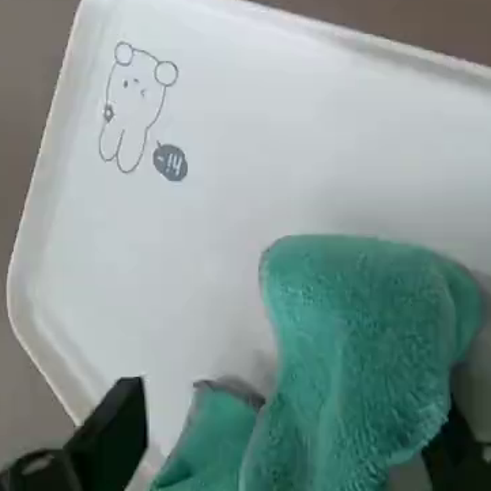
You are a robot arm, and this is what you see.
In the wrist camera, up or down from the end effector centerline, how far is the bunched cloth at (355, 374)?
1.3 centimeters up.
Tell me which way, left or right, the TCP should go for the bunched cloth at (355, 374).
Right.
